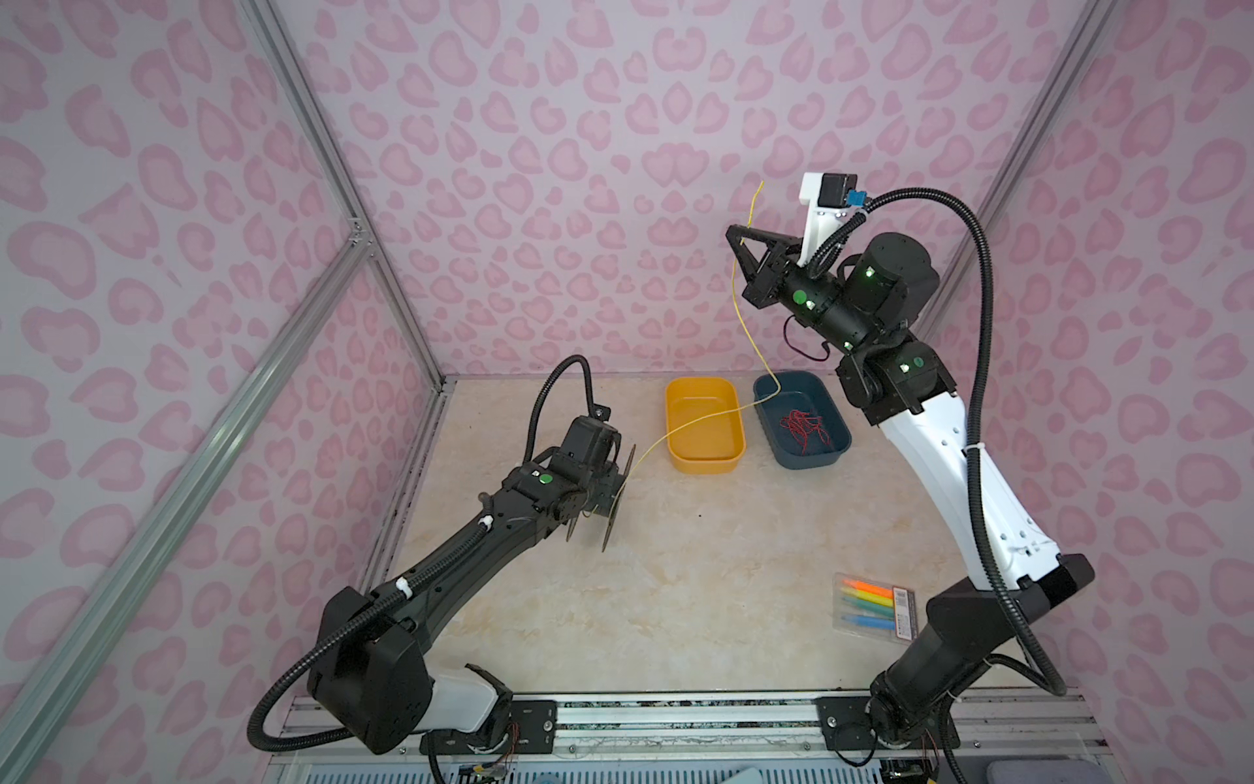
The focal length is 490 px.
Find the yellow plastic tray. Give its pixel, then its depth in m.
(704, 423), 0.782 m
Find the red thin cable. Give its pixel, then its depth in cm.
(800, 424), 107.7 cm
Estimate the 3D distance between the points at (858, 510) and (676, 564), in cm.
39.0
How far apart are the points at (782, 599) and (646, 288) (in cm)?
68.9
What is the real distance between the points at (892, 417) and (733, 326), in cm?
72.0
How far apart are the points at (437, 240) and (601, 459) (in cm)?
64.1
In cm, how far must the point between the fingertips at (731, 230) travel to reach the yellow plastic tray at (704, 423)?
30.5
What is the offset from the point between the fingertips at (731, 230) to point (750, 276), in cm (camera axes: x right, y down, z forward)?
2.0, 6.1, -1.8
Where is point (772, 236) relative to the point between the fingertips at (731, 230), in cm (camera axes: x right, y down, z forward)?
3.7, 2.6, -4.9
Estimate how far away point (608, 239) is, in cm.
99.6
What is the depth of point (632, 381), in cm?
123.0
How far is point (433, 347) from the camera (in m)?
1.20
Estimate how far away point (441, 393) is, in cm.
123.3
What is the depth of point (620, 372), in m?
1.26
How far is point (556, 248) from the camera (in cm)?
100.8
